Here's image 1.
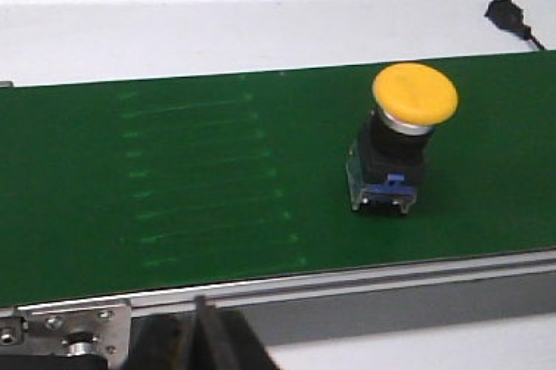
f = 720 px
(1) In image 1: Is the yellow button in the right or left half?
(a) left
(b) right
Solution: (b) right
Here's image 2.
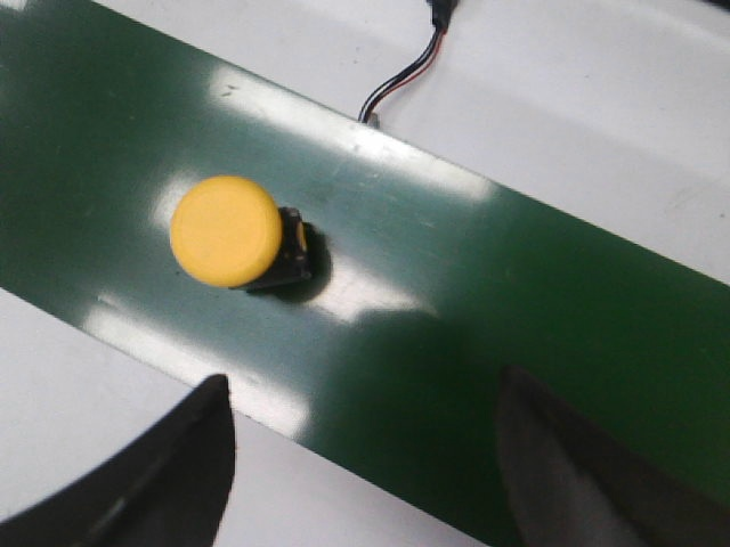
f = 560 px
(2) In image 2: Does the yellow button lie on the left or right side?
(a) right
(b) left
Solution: (b) left
